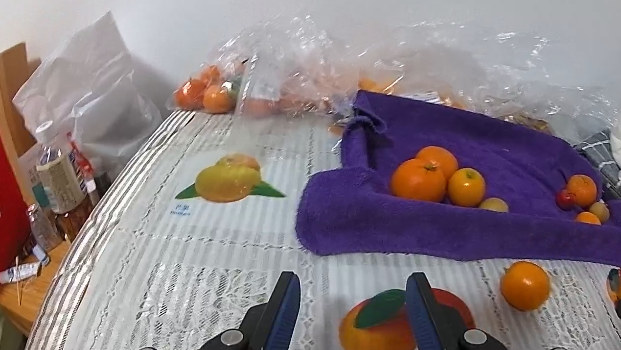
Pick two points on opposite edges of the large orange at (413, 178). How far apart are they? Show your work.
True span: about 4.2 cm
Endpoints: (391, 176), (446, 183)
Span in the image = sqrt((446 - 391)^2 + (183 - 176)^2) = 55 px
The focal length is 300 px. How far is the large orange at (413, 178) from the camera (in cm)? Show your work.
Distance = focal length * true span / span in the image = 300 * 4.2 / 55 = 22.9 cm
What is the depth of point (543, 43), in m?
0.34
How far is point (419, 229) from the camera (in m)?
0.19
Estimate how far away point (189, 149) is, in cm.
25.8
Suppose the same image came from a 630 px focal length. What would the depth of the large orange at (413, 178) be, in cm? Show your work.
Distance = focal length * true span / span in the image = 630 * 4.2 / 55 = 48.1 cm
